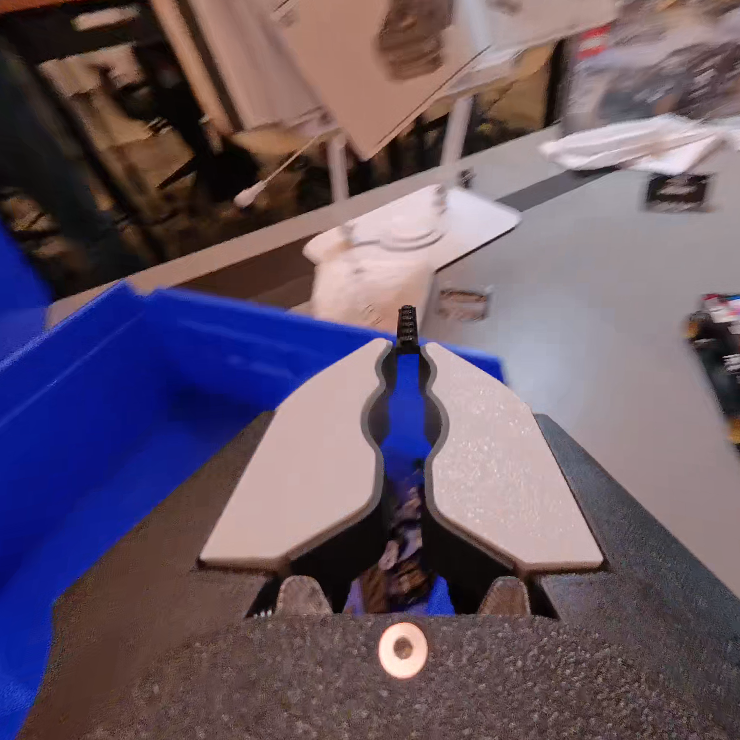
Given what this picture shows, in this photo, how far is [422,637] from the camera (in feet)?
0.163

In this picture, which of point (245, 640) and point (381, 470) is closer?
point (245, 640)

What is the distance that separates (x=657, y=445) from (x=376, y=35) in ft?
1.111

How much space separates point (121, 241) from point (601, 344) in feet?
4.712

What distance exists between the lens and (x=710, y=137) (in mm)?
479

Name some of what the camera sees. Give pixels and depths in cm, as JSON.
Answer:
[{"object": "worktop", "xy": [604, 415], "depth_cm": 26.6}, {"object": "blue bin", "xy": [106, 395], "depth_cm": 31.2}]

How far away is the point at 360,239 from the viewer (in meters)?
0.487

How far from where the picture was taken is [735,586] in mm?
184

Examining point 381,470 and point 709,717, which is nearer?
point 709,717

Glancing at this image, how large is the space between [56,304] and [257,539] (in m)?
0.585

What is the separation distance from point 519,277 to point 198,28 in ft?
1.036

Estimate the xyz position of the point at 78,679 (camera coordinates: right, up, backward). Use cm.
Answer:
(-3.5, -3.8, -5.3)

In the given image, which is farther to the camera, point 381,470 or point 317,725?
point 381,470

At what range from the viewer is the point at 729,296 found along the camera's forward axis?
0.289 meters

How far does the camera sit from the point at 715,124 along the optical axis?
529 millimetres

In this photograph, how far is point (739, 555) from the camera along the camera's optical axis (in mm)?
192

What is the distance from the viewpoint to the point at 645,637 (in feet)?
0.163

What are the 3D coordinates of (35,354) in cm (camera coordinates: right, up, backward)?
(-20.3, 0.9, -27.3)
